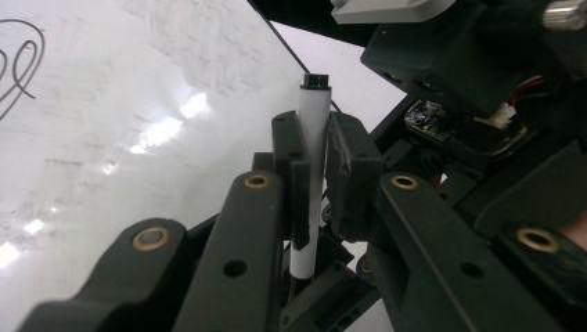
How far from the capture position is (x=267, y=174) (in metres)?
0.08

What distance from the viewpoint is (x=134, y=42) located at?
0.18 m

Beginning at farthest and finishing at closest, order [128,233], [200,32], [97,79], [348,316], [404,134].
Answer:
[200,32]
[97,79]
[404,134]
[348,316]
[128,233]

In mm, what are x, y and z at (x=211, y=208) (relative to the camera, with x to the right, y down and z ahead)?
(-48, 25, 176)

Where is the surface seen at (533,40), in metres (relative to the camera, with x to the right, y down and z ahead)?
(0.053, -0.028, 0.066)

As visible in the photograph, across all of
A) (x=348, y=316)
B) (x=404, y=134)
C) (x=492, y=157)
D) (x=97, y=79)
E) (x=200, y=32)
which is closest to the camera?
(x=492, y=157)

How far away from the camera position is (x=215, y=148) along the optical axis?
0.19 m

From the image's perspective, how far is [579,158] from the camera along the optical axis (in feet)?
0.27

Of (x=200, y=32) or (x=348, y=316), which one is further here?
(x=200, y=32)

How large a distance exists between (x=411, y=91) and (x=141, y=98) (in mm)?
144

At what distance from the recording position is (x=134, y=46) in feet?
0.57

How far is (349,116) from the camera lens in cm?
11.0

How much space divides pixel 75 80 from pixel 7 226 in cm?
7.5

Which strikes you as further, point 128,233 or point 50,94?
point 50,94

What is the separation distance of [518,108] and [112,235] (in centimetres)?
17.6

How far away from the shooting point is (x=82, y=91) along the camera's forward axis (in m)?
0.15

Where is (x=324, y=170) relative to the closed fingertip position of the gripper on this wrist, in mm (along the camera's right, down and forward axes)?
(7, 6, 7)

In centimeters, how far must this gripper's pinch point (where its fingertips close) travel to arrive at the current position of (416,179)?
4.0

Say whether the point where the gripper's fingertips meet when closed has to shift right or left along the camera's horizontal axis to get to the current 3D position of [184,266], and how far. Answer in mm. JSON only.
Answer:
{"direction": "left", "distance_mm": 28}

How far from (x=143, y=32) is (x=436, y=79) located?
174 mm

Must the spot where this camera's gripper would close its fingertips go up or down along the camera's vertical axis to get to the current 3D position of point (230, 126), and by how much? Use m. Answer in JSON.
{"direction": "up", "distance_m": 0.021}

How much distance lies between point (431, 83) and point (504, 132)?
0.03 metres

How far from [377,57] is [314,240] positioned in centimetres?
7.1

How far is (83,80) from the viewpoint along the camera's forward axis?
0.16 meters

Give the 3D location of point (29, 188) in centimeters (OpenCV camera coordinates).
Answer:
(-11.9, 1.0, 13.4)

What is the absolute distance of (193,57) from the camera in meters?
0.19

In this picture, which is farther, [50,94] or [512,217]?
[50,94]
